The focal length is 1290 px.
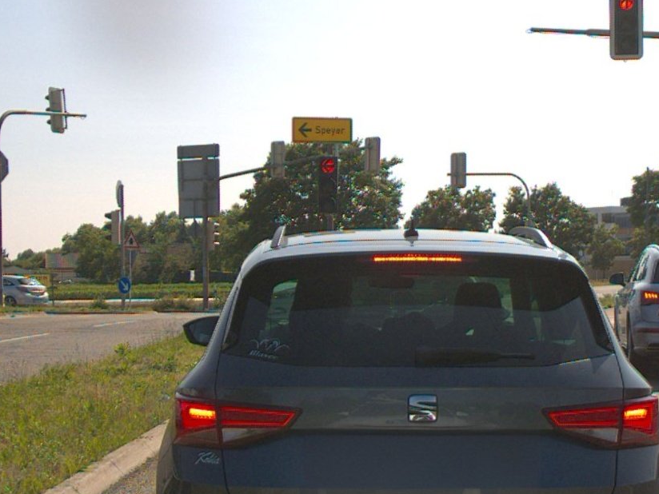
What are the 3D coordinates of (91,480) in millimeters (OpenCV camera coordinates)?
(-1533, 1435, 8376)

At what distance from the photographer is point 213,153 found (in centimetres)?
5239

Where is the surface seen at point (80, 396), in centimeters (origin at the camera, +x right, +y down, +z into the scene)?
(-235, 134, 1226)

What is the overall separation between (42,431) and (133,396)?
2381mm

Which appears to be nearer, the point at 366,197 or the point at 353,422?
the point at 353,422

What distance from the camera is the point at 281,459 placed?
3.96m

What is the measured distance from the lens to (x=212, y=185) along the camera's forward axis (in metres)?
52.1

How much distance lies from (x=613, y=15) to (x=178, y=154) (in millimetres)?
30622

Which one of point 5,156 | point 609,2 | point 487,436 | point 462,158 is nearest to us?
point 487,436

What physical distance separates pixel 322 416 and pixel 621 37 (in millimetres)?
22176

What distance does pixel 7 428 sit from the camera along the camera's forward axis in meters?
10.2

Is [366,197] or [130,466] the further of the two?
[366,197]

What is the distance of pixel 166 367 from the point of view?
1563 centimetres

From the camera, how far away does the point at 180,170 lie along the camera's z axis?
53094 mm

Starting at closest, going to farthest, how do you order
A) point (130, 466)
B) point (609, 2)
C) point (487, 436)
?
point (487, 436) → point (130, 466) → point (609, 2)

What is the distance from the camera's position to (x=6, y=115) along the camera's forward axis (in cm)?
3738

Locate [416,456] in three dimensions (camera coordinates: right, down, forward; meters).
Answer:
(0.27, 0.63, 4.04)

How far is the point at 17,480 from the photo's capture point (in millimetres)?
7777

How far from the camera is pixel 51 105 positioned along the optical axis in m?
40.6

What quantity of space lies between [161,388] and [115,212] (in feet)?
109

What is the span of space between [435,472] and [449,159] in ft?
157

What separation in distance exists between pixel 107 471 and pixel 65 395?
3954 millimetres

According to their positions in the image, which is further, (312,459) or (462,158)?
(462,158)
